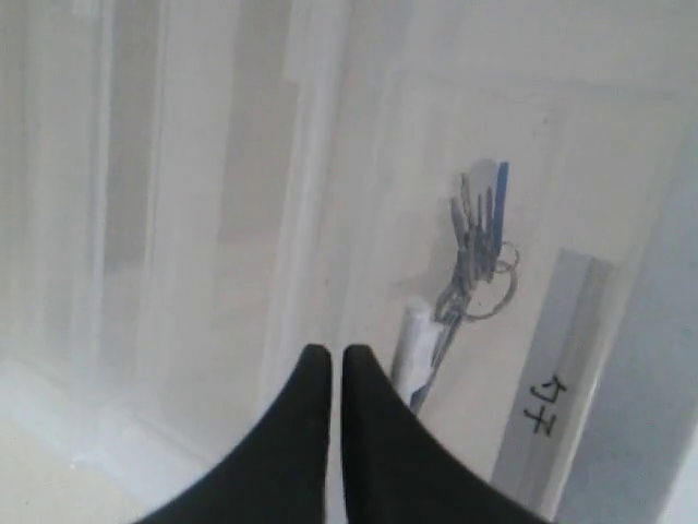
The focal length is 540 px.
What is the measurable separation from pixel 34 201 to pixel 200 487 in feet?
0.68

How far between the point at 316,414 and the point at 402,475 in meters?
0.02

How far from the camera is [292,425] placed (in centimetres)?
8.3

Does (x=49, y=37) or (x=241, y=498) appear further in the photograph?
(x=49, y=37)

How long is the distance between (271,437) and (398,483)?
0.02 metres

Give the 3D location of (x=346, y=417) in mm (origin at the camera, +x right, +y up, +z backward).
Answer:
(0, -33, -99)

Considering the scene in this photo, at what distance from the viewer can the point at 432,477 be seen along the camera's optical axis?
0.228 feet

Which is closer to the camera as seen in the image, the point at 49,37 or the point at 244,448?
the point at 244,448

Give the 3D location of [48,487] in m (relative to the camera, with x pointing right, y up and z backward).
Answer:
(-0.147, -0.122, -0.267)

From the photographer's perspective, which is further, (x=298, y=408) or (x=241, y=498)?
(x=298, y=408)

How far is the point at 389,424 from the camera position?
0.276 ft

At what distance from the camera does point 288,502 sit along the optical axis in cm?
6.2

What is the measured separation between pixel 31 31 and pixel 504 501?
0.24 m

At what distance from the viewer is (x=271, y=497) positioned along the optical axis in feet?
0.21

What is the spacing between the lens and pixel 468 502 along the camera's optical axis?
0.209 feet

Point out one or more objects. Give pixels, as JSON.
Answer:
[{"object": "keys", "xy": [478, 241]}]

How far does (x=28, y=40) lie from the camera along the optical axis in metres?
0.22

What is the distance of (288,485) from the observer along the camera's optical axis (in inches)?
2.62
